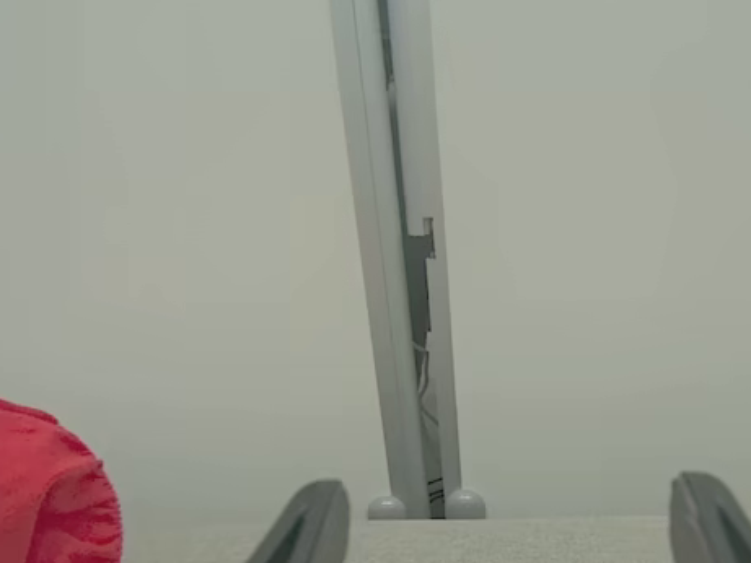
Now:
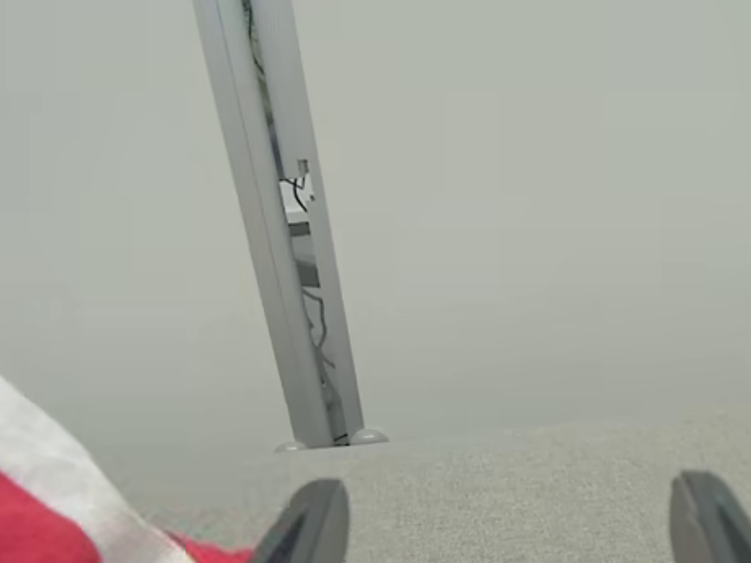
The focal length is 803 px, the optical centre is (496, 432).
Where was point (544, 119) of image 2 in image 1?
[676, 189]
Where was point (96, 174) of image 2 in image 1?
[225, 218]
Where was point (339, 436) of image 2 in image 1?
[437, 507]
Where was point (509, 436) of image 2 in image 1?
[628, 528]
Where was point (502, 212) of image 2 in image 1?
[623, 280]
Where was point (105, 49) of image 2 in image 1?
[245, 98]
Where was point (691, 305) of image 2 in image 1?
out of view
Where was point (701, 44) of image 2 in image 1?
out of view
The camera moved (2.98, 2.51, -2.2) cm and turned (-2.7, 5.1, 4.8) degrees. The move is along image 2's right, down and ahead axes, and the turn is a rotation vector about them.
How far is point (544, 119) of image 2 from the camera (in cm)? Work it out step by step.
Same point in image 1: (676, 189)
Lens distortion: small
Without the rotation = (676, 189) rotated by (2.7, -5.1, -4.8) degrees = (582, 140)
Parallax in x = 582 - 544 = 38 px
Pixels from centre = 582 - 496 = 86 px
Depth = (focal length · move right - pixels from centre · move ahead) / parallax = (803 · 2.98 - 86 · (-2.2)) / 38 = (2392.94 - (-189.2)) / 38 = 2582.14 / 38 = 68.0 cm
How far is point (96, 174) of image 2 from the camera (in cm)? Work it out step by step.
Same point in image 1: (225, 218)
Lens distortion: small
Without the rotation = (225, 218) rotated by (2.7, -5.1, -4.8) degrees = (119, 196)
Parallax in x = 119 - 96 = 23 px
Pixels from centre = 119 - 496 = -377 px
Depth = (focal length · move right - pixels from centre · move ahead) / parallax = (803 · 2.98 - (-377) · (-2.2)) / 23 = (2392.94 - 829.4) / 23 = 1563.54 / 23 = 68.0 cm
